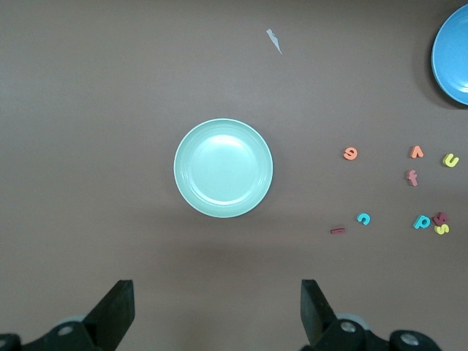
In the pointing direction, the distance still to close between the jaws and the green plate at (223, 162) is 42.2 centimetres.
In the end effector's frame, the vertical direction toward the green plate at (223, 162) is up.
